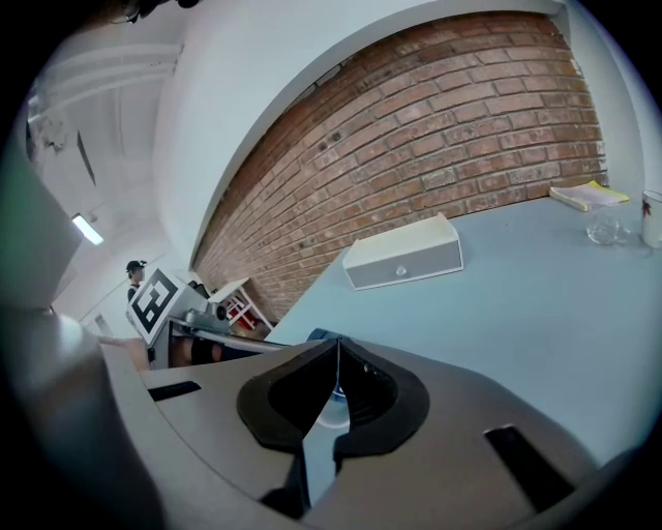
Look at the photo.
Query: Point x=377, y=225 vs point x=434, y=264: is the first one nearer the camera?
A: No B: Yes
Result: A
Query: Find the real distance, not the image one, between point x=296, y=150 and point x=447, y=232.
A: 26.4 inches B: 39.8 inches
Result: A
Query: Distance, point x=326, y=158 to point x=279, y=290?
A: 41.8 inches B: 67.3 inches C: 108.4 inches
Result: A
